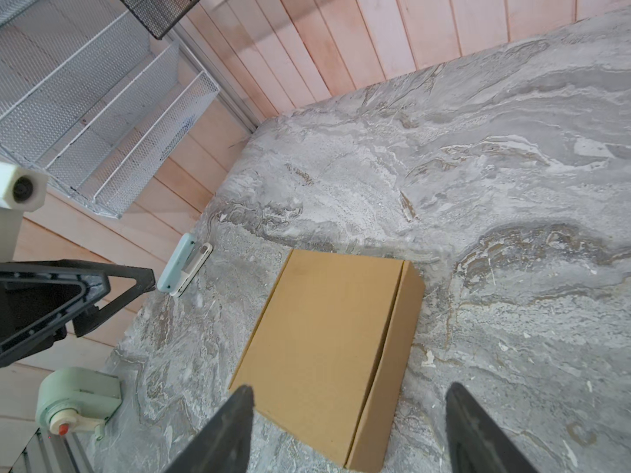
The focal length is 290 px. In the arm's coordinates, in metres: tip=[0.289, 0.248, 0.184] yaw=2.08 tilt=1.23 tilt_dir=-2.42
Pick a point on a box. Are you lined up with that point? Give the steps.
Box: pixel (330, 338)
Spot straight below the gripper: (475, 455)
Offset right in the picture ≈ -0.089 m
Offset up in the picture ≈ 0.077 m
Picture right, in the arm's axes = (cos(yaw), sin(yaw)) = (cos(2.08), sin(2.08)) = (-0.487, 0.873)
Picture up, in the arm's axes = (-sin(yaw), cos(yaw)) = (-0.873, -0.487)
Move = offset right * picture right + offset up * picture up = -0.089 * (-0.487, 0.873) + 0.077 * (-0.873, -0.487) = (-0.024, -0.115) m
Target = tip + move = (0.289, 0.248) + (-0.024, -0.115) = (0.265, 0.133) m
Distance to move = sqrt((-0.024)^2 + (-0.115)^2) = 0.117 m
Lined up (within 0.02 m)? 0.117 >= 0.02, so no
